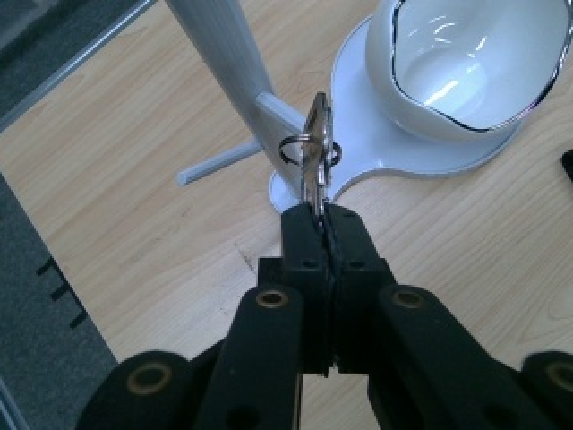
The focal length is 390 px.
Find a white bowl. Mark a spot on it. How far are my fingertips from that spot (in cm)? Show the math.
Where the fingertips would meet: pixel (310, 240), depth ≈ 11.4 cm
White bowl: pixel (466, 56), depth ≈ 33.0 cm
Ahead = object depth - fingertip depth = 33.0 - 11.4 = 21.6 cm
Right of the fingertips ≈ 15.2 cm
Down from the fingertips ≈ -14.3 cm
Straight-line distance = √(ahead² + right² + down²) = √(21.6² + 15.2² + (-14.3)²) = 30.0 cm
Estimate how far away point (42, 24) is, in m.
1.178
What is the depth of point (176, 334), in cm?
34.5
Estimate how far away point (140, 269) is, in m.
0.361
